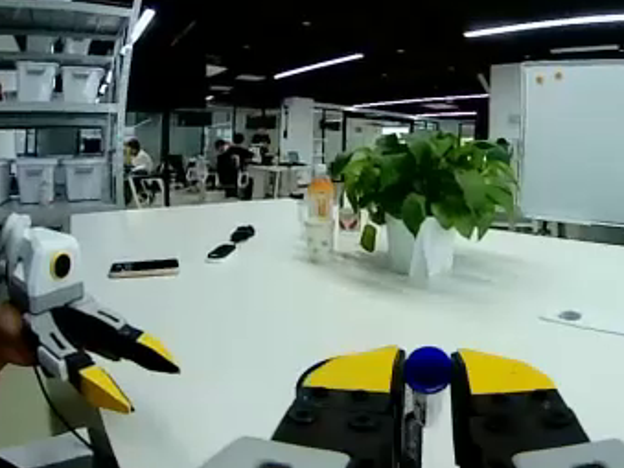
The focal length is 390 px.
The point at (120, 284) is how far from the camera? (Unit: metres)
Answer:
0.712 m
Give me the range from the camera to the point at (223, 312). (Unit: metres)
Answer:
0.621 m
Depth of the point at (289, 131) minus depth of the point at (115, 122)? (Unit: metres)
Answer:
3.138 m
